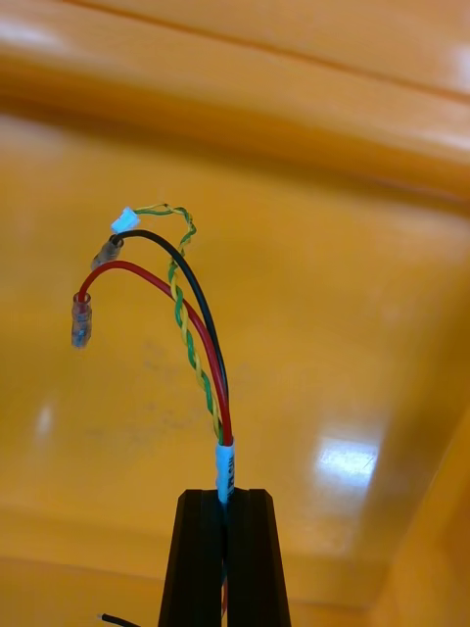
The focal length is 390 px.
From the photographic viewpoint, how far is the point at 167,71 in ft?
0.321

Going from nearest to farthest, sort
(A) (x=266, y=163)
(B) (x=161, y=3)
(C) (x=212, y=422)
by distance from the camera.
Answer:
1. (B) (x=161, y=3)
2. (A) (x=266, y=163)
3. (C) (x=212, y=422)

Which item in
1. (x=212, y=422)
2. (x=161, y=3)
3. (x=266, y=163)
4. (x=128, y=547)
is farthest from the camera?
(x=128, y=547)

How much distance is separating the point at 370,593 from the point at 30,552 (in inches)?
8.81

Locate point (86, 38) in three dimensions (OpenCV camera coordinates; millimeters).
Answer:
(-35, -68, 95)

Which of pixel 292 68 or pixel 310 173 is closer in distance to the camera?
pixel 292 68

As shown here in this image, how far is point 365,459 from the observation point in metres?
0.220

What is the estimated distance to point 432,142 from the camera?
0.104 metres

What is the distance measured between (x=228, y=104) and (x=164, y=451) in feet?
0.584

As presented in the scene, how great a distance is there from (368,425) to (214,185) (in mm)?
150

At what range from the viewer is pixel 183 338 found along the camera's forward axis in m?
0.190

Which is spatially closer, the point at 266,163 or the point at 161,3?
the point at 161,3

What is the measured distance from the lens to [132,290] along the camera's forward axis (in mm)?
184

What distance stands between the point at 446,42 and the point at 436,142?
23 millimetres

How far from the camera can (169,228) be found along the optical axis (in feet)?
0.573

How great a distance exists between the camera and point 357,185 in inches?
6.66

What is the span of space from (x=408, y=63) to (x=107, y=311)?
152 mm

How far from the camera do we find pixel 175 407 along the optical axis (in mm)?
206

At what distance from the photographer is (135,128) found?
0.160m

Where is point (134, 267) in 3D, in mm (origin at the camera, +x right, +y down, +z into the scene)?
(-43, -21, 180)

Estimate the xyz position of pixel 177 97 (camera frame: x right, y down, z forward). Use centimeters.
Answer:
(-1.3, -5.7, 10.2)

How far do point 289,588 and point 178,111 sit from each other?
0.285 metres

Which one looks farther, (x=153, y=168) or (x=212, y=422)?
(x=212, y=422)
